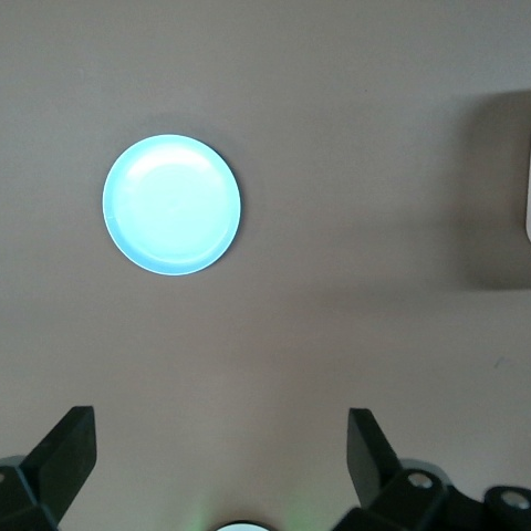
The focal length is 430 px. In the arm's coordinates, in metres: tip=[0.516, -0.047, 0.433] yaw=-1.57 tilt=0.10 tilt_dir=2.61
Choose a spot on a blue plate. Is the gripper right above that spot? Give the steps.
Blue plate: pixel (172, 207)
Where the gripper would land: (257, 259)
Offset right in the picture ≈ -0.113 m
Offset up in the picture ≈ 0.074 m
Picture right, in the arm's axes = (cos(yaw), sin(yaw)) = (cos(-1.57), sin(-1.57)) = (0.001, -1.000)
Picture up, in the arm's axes = (-sin(yaw), cos(yaw)) = (1.000, 0.001)
Move = offset right × picture right + offset up × picture up = -0.113 × (0.001, -1.000) + 0.074 × (1.000, 0.001) = (0.074, 0.113) m
Goal = tip + move = (0.516, -0.047) + (0.074, 0.113) = (0.590, 0.066) m
Distance to move = √(0.074² + 0.113²) = 0.135 m
Lined up (within 0.02 m)? 0.135 ≥ 0.02, so no
